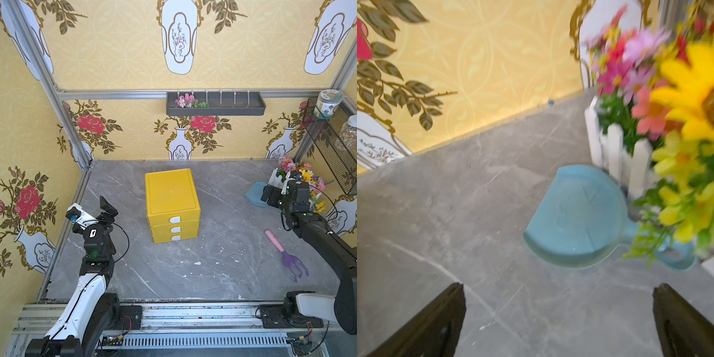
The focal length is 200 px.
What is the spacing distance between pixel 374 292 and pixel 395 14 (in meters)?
0.40

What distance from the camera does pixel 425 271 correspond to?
32.6 centimetres

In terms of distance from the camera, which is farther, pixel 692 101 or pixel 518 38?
pixel 518 38

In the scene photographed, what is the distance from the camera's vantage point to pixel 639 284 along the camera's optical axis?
0.23m

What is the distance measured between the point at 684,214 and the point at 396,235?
1.424 feet

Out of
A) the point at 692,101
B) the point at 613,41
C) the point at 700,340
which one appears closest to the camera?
the point at 700,340

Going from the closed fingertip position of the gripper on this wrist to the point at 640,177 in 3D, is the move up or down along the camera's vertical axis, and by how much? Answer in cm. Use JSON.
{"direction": "up", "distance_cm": 5.1}

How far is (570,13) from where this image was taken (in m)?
0.34

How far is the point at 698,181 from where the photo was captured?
11.3 centimetres

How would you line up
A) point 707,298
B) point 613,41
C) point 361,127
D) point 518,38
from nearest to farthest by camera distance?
point 613,41
point 707,298
point 518,38
point 361,127

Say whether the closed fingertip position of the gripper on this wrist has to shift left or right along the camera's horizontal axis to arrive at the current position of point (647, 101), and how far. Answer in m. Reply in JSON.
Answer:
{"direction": "right", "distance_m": 0.070}

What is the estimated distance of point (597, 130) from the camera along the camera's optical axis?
250 mm

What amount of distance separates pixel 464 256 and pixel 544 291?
0.14 metres

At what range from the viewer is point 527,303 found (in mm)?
257

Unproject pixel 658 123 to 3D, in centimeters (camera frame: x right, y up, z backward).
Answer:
(8.4, 3.5, -12.9)

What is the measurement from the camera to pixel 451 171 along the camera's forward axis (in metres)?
0.42

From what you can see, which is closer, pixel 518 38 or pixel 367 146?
pixel 518 38

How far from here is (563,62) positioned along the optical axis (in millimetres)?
406

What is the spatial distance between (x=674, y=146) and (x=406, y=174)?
0.50 m

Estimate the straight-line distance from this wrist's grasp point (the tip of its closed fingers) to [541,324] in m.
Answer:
0.18

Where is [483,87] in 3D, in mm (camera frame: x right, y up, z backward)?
(-102, 173, -422)

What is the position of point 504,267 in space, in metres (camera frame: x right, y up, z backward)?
(-0.042, -0.118, -0.290)

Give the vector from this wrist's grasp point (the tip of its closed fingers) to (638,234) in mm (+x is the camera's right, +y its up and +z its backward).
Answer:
(63, 15, -40)

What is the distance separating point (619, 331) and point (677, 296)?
186 millimetres

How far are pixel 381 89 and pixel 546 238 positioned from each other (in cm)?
39.6

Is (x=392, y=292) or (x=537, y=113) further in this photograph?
(x=537, y=113)

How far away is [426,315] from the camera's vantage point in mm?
81
